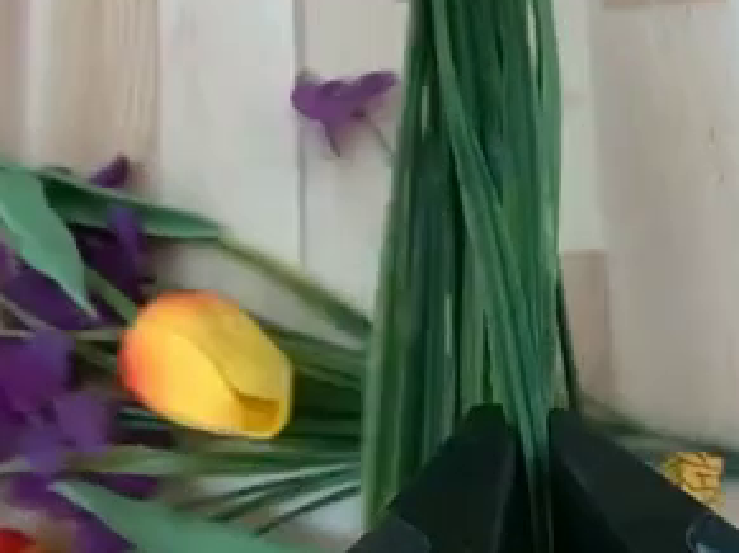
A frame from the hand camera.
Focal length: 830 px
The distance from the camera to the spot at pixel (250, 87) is 26.2 cm.
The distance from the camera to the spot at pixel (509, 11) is 12.1 cm.
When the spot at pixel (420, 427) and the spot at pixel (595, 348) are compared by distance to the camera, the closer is the spot at pixel (420, 427).
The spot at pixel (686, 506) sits 7.2 cm from the camera.
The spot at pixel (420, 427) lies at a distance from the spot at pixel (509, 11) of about 6.2 cm.
